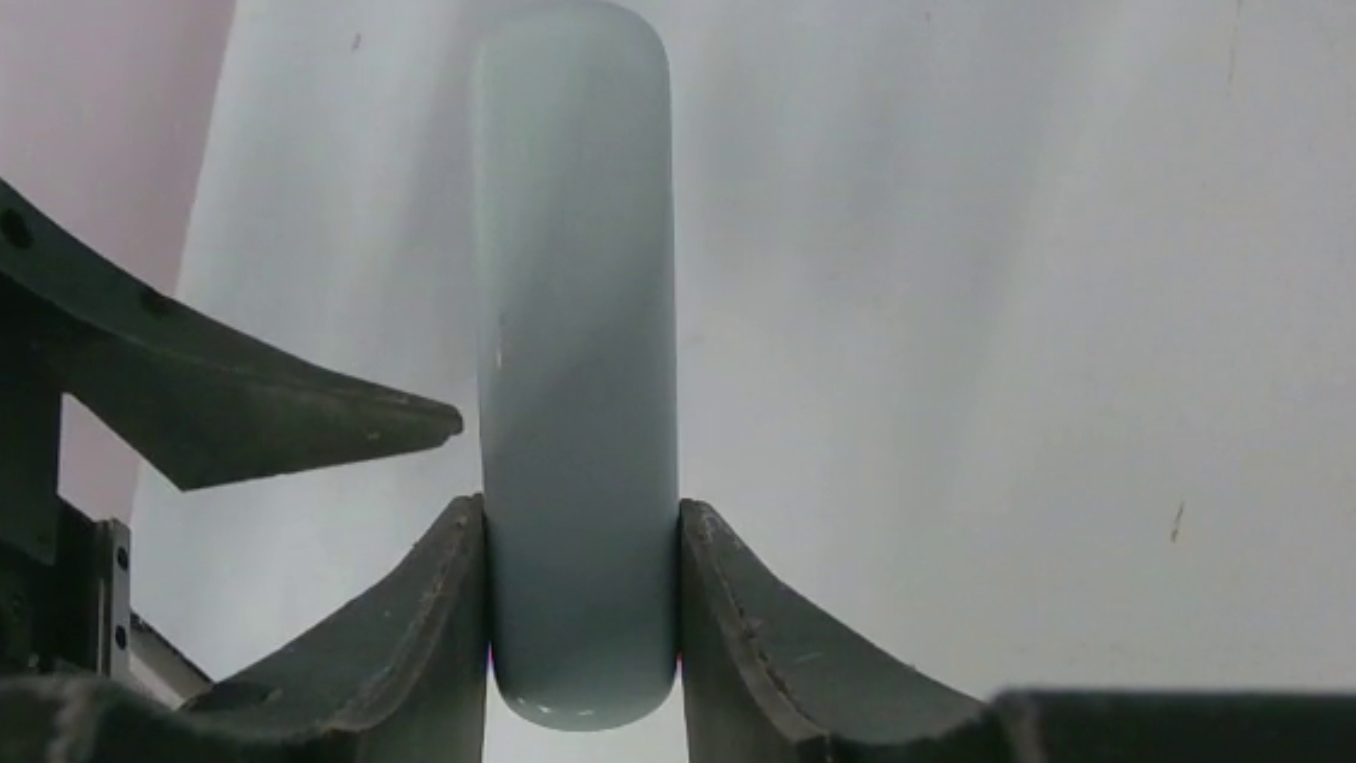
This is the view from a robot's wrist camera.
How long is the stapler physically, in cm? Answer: 10.4
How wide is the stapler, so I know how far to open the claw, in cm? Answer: 2.8
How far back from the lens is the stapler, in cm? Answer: 13.0
